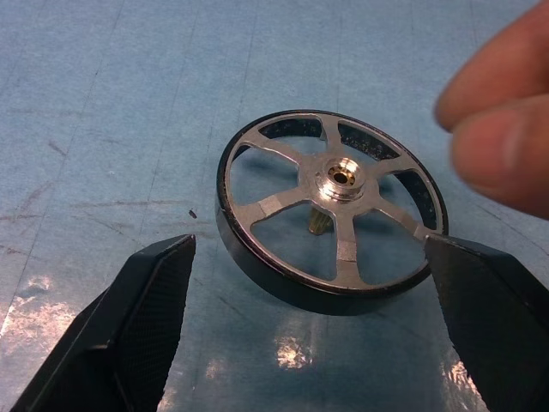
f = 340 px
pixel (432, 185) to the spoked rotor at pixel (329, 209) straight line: 4.9 cm.
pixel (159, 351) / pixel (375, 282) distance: 10.1 cm.
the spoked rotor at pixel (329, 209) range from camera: 12.5 cm.
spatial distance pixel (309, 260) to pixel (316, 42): 13.2 cm.
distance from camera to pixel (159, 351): 7.6 cm.
